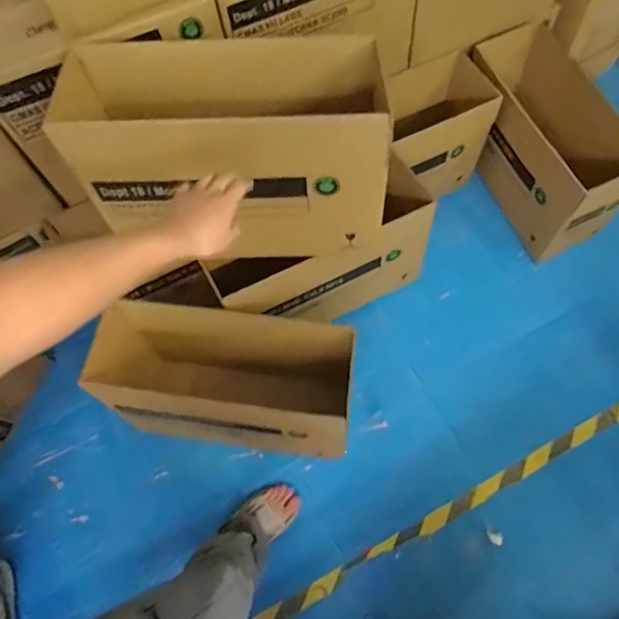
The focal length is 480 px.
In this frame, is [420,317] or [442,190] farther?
[442,190]

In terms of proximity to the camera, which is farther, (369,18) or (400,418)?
(400,418)

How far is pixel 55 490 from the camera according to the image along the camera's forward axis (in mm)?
1278

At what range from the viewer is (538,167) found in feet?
4.325

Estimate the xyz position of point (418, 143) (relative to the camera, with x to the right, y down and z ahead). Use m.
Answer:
(0.287, -0.438, 1.264)

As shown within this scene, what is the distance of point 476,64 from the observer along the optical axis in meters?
1.355

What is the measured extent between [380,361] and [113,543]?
2.756ft

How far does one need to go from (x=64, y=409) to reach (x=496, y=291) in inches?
50.47

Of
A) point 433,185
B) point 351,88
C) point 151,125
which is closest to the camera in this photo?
point 151,125

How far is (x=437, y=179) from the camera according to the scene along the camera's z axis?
1.467 metres

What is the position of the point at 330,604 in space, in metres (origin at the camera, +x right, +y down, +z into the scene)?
(0.052, 0.695, 1.129)

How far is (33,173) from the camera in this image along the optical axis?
104.3 centimetres

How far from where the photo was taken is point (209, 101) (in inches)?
37.14

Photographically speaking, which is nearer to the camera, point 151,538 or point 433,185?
point 151,538

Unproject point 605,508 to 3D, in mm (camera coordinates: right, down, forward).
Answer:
(744, 498, 1175)

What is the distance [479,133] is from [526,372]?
690mm

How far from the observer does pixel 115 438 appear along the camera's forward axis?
132.3 cm

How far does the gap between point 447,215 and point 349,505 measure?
91.9 centimetres

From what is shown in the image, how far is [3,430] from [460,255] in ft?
4.476

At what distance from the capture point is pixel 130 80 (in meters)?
0.895

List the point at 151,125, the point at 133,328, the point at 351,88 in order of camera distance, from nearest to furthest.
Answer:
1. the point at 151,125
2. the point at 351,88
3. the point at 133,328

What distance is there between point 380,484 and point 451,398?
0.306 m

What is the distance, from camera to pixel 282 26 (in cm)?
104.4
